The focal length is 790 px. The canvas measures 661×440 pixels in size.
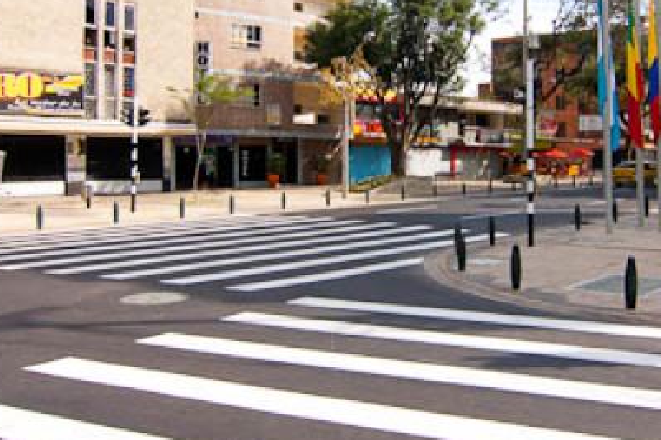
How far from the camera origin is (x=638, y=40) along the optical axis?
18.1 metres

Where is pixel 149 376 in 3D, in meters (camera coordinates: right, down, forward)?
(-1.50, 1.29, 6.92)

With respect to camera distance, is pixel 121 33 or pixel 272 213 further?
pixel 121 33

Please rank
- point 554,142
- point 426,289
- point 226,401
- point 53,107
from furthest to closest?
point 554,142, point 53,107, point 426,289, point 226,401

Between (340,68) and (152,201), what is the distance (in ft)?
38.7

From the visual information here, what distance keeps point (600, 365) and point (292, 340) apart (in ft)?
9.88

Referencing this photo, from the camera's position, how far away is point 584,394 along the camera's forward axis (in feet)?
20.2

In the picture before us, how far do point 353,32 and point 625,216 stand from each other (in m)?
21.6

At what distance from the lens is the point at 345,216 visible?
83.2ft

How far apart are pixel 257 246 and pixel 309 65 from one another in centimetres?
3064

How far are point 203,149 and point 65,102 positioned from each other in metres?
9.09

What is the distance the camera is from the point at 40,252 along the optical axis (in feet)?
54.1

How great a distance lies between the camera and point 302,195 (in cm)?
3741

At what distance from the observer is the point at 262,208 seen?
29661 millimetres

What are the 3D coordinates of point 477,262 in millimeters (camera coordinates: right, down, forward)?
(2562, 734, 13683)

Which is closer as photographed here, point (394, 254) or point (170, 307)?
point (170, 307)

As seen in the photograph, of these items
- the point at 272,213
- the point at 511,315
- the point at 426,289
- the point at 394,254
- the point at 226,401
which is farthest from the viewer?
the point at 272,213

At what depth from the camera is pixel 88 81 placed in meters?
36.3

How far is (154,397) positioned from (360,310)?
152 inches

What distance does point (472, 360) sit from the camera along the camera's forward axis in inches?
287

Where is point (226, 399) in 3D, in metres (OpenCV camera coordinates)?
(-0.77, 1.34, 6.21)

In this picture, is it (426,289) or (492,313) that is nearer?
(492,313)

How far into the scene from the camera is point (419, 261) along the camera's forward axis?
566 inches
